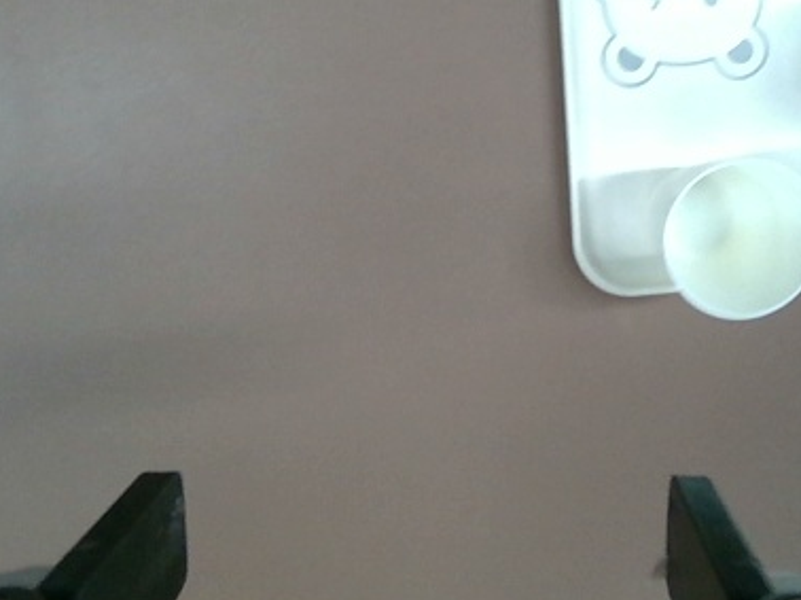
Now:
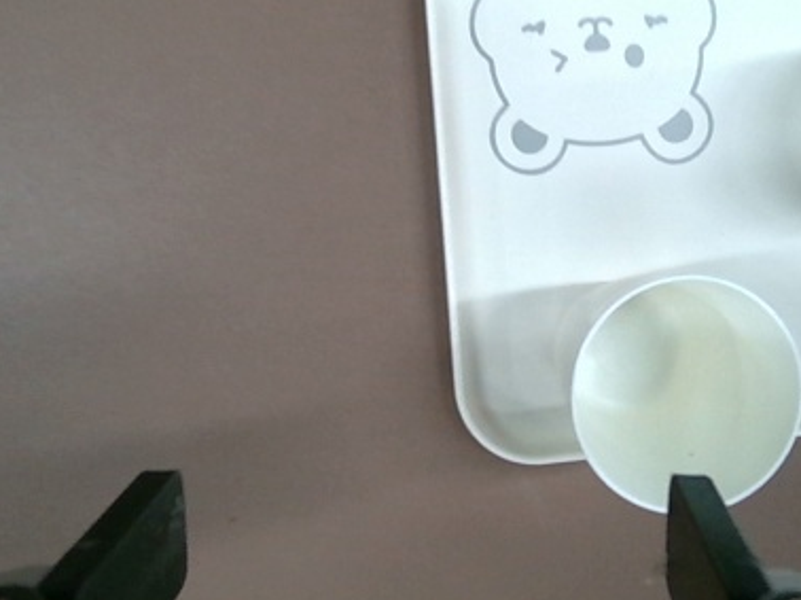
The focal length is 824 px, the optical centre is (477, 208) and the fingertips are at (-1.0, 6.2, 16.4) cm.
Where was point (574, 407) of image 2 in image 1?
[665, 255]
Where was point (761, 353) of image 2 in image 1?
[794, 219]
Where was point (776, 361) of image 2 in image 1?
out of view
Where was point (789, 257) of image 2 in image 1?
out of view
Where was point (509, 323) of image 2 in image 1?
[613, 196]
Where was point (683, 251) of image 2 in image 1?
[742, 144]
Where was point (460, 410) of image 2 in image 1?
[577, 258]
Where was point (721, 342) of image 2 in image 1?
[766, 211]
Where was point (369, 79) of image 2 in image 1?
[514, 16]
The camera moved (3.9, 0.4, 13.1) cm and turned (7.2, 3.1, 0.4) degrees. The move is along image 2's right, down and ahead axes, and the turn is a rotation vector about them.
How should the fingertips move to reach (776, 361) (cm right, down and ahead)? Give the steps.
Match in image 1: out of view, so can't triangulate
Depth ≈ 28.2 cm
Right of the camera = (x - centre x) × depth / focal length = (776 - 477) × 28.2 / 824 = 10.2 cm
Down from the camera = (y - centre y) × depth / focal length = (361 - 208) × 28.2 / 824 = 5.2 cm
From the fingertips = (right, down, depth) - fingertips = (10.2, 5.2, 28.2) - (-1.0, 6.2, 16.4) = (11.2, -1.0, 11.8) cm
Between the fingers? no
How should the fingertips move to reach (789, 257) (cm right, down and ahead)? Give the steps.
Match in image 1: out of view, so can't triangulate
Depth ≈ 34.9 cm
Right of the camera = (x - centre x) × depth / focal length = (789 - 477) × 34.9 / 824 = 13.2 cm
Down from the camera = (y - centre y) × depth / focal length = (257 - 208) × 34.9 / 824 = 2.1 cm
From the fingertips = (right, down, depth) - fingertips = (13.2, 2.1, 34.9) - (-1.0, 6.2, 16.4) = (14.2, -4.1, 18.5) cm
Between the fingers? no
